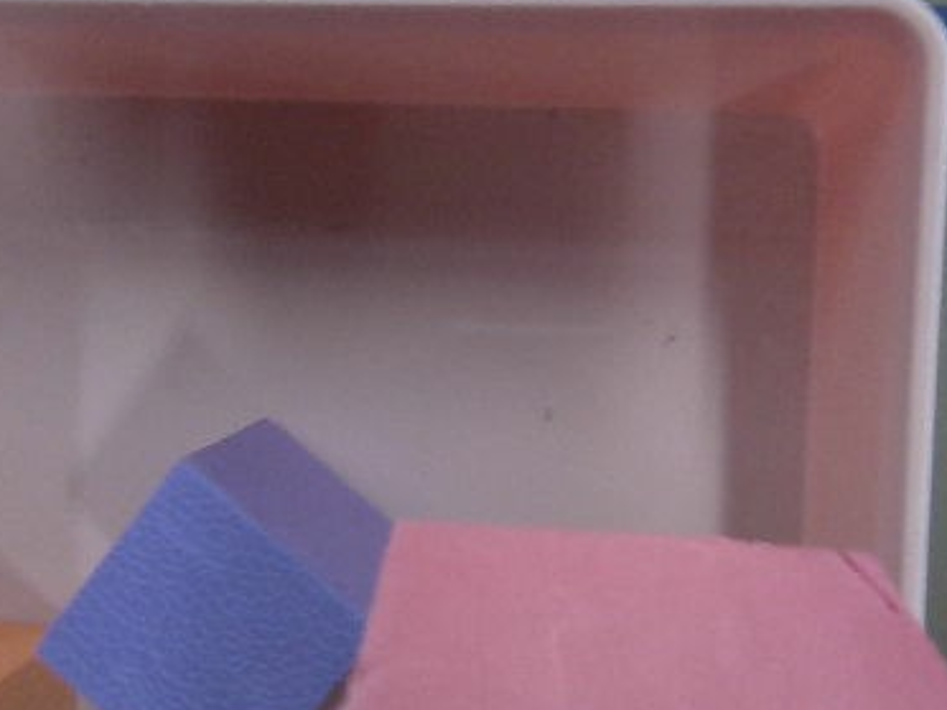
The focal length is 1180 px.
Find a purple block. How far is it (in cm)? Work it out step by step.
Location: (215, 629)
Opposite edges: (133, 525), (329, 688)
Span in pixels = √((329 - 133)² + (688 - 525)²) = 255 px
Real span ≈ 5.9 cm
Distance from the camera = focal length · real span / span in pixels = 1180 · 5.9 / 255 = 27.3 cm
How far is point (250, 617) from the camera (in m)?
0.272
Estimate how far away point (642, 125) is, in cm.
31.6
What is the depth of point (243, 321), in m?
0.332
